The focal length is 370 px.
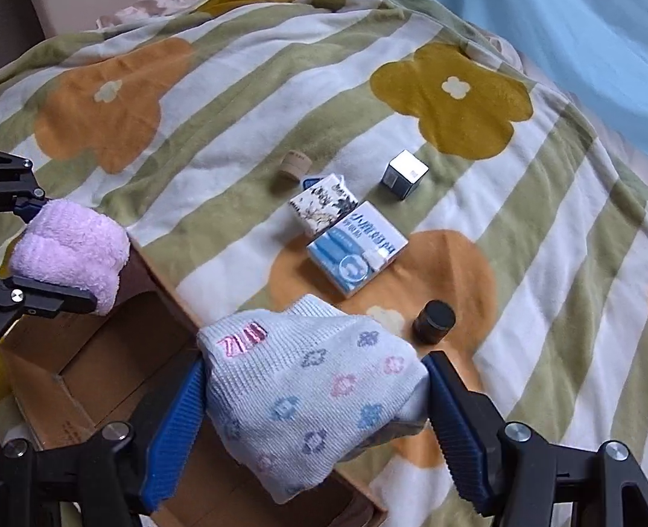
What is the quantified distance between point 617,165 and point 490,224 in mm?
318

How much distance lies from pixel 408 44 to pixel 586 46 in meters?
0.51

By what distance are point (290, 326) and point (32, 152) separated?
57.3cm

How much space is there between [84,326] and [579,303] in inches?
21.20

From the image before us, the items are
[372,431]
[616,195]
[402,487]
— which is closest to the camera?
[372,431]

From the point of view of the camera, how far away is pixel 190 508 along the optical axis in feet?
0.86

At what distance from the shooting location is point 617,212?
42.0cm

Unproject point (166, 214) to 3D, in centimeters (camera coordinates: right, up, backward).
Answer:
(-20.1, 6.2, -44.0)

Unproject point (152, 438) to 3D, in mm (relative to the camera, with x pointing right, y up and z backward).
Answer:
(-38, -40, -70)

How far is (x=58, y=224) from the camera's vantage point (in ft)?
0.56

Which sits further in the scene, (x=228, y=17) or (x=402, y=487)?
(x=228, y=17)

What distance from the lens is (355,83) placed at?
1.729 feet

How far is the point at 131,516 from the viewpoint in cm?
5.1

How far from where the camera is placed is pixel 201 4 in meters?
0.58

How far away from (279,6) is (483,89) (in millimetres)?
400

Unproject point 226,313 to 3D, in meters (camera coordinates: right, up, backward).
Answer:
(-0.099, -0.050, -0.364)

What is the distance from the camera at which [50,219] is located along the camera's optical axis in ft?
0.56

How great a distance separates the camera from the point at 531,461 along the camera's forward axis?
0.06m

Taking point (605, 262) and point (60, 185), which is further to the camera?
point (60, 185)

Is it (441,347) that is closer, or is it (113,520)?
(113,520)

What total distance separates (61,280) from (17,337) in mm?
155

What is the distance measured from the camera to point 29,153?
41.9 centimetres

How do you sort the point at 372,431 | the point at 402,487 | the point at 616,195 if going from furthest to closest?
the point at 616,195
the point at 402,487
the point at 372,431
